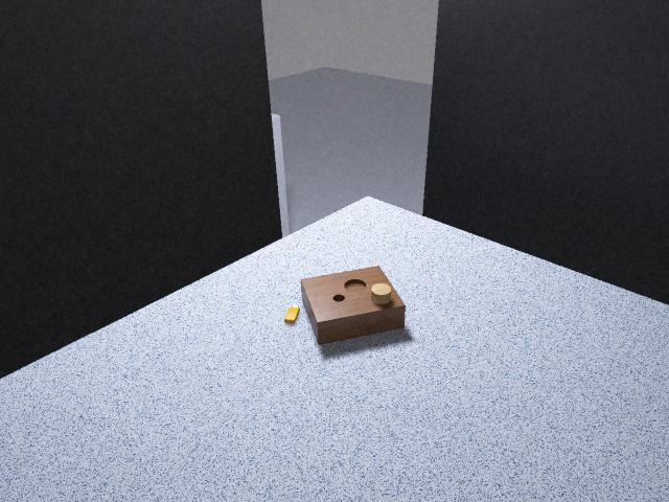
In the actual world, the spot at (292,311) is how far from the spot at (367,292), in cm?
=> 10.3
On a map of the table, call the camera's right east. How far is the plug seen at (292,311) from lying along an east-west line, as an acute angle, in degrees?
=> 80
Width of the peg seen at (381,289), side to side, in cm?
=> 2.5
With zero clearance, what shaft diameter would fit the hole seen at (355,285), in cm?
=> 2.9
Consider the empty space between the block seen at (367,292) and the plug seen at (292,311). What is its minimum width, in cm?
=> 0.8
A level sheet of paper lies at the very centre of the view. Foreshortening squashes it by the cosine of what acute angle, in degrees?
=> 59
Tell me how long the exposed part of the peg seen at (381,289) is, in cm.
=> 1.4
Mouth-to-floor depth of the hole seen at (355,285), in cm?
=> 0.7
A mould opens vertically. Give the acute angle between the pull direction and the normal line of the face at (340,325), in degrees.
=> 90
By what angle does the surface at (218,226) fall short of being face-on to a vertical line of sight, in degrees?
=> 90
